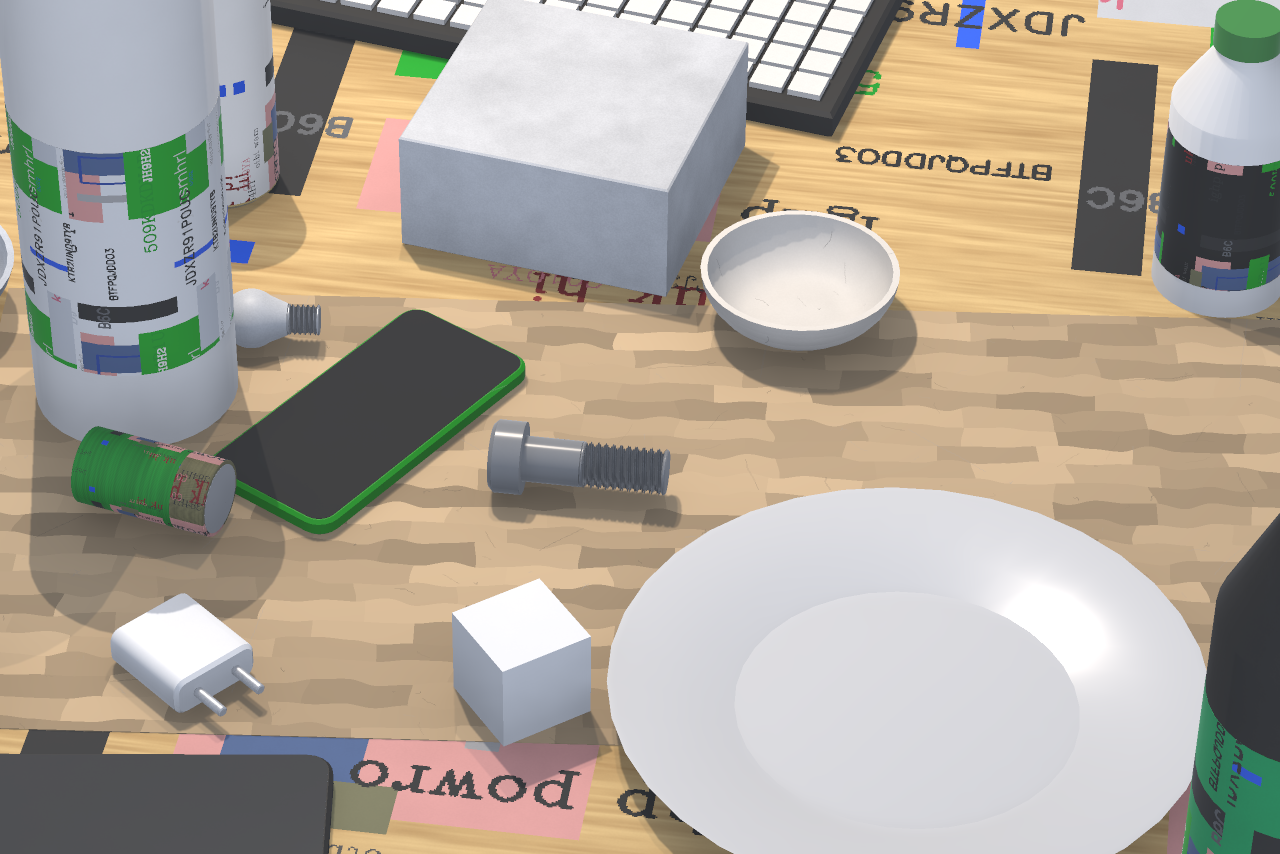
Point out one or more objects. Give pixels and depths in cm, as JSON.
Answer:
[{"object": "bulb", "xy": [270, 318], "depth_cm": 178.1}, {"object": "cube", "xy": [521, 662], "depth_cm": 158.0}]

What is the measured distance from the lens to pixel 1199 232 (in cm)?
179.6

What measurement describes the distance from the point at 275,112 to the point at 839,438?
0.316 m

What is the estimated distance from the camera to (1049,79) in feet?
6.448

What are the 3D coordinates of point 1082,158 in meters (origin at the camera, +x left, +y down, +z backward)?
(-0.208, -0.126, -1.915)

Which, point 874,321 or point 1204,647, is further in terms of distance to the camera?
point 874,321

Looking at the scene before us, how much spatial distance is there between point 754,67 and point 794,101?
34mm

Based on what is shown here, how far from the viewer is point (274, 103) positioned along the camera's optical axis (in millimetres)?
1862

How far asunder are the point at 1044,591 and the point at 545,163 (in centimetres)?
31.2

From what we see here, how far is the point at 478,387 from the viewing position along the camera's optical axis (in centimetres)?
176.3

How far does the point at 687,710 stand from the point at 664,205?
28.5 centimetres

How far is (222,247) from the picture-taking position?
1.713 m

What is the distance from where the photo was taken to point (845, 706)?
5.300 ft

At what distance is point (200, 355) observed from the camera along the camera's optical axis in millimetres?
1726

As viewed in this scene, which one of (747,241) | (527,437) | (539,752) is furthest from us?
(747,241)

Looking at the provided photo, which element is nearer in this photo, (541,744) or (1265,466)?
(541,744)

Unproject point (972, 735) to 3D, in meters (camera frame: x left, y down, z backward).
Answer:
(-0.131, 0.122, -1.603)

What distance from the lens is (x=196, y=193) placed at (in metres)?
1.677
